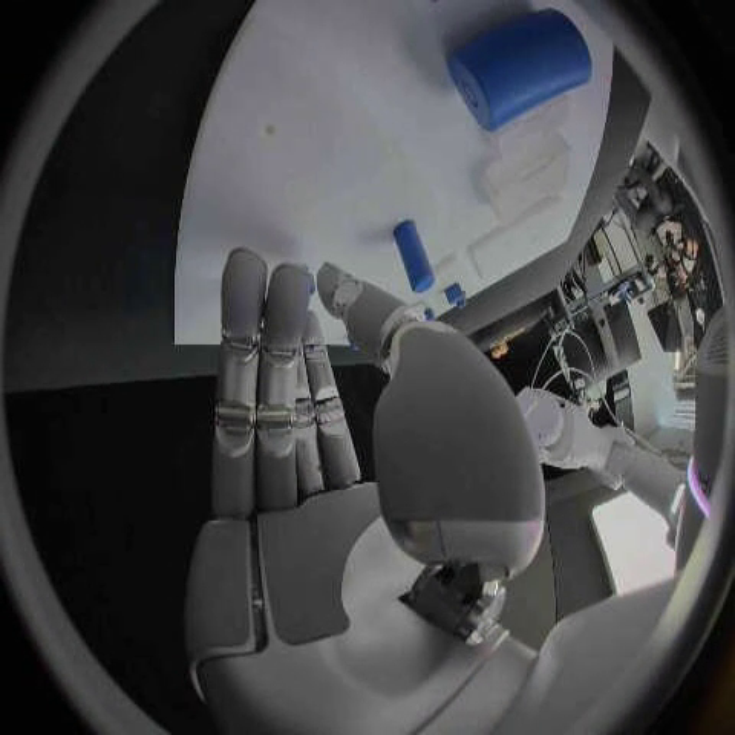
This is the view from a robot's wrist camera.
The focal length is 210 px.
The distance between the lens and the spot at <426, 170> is 0.100 m.
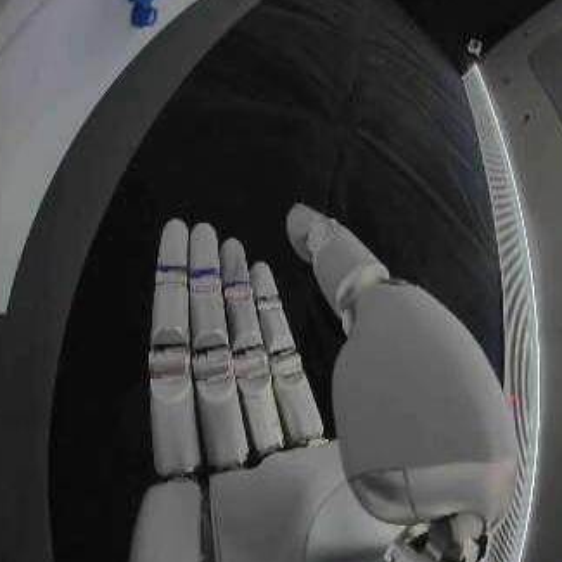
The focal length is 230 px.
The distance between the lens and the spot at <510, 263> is 1.148 m.
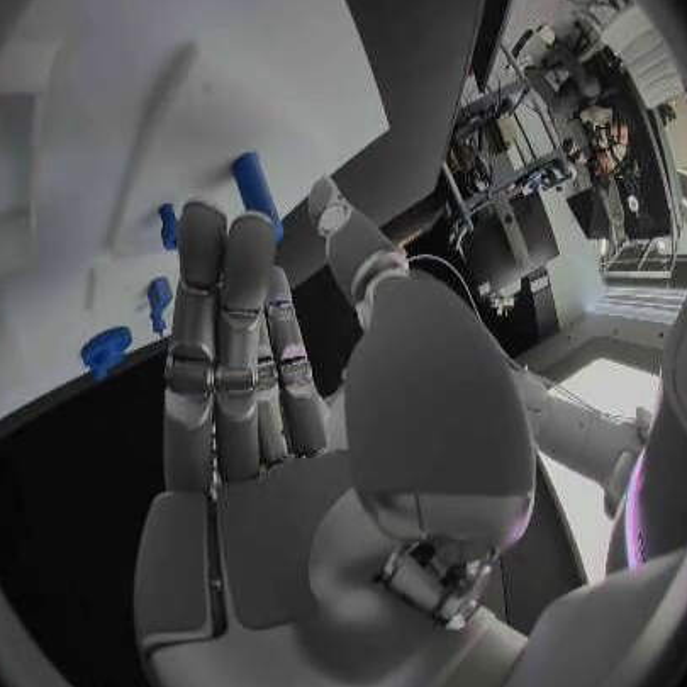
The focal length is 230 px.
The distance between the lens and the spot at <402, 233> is 1.282 m.
